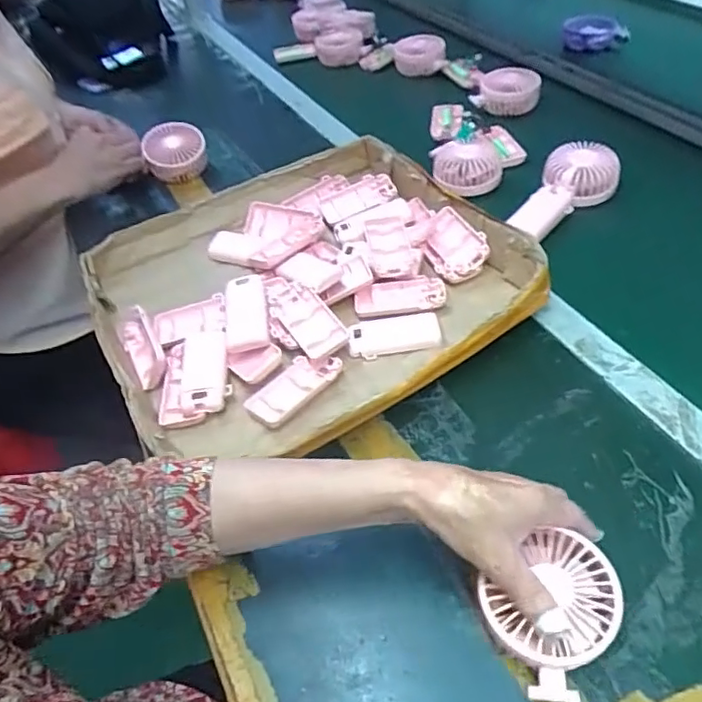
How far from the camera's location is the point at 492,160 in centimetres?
77.5

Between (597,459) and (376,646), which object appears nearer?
(376,646)

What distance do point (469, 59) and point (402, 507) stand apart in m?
0.954

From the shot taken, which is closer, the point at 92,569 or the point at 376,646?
the point at 92,569

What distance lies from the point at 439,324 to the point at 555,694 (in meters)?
0.339

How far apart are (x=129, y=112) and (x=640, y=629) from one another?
3.811 ft

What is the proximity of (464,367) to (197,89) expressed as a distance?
3.060ft

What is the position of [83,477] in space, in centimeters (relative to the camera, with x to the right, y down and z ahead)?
(-17.1, 8.1, 36.9)

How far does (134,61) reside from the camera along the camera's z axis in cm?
116.5

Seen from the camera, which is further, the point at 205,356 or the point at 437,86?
the point at 437,86

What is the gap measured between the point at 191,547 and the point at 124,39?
110.4cm

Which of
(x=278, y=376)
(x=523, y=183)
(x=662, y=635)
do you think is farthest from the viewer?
(x=523, y=183)

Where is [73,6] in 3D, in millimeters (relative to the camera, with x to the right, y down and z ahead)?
(-521, -646, 1082)

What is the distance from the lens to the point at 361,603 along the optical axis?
17.04 inches

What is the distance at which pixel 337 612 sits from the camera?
16.93 inches

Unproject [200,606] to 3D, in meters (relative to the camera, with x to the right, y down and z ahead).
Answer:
(-0.112, 0.190, 0.429)

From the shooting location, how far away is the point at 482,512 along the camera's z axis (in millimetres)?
354

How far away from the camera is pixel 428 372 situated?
51.1 centimetres

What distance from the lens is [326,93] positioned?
1.172 meters

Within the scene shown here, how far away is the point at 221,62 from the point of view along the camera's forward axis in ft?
4.144

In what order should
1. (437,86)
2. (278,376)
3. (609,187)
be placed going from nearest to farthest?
(278,376), (609,187), (437,86)

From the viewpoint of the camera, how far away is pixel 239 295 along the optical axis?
0.615m

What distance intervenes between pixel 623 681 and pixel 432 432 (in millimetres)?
226
